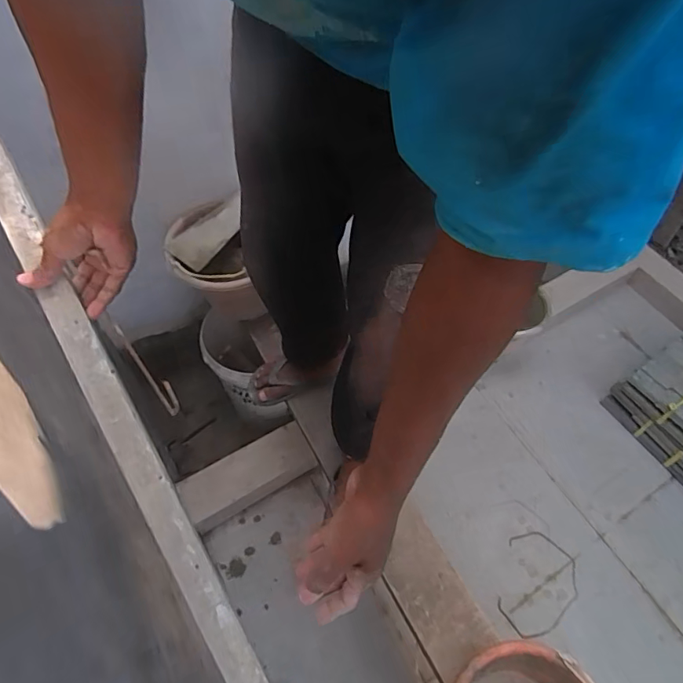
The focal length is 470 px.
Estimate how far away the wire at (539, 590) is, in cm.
118.8
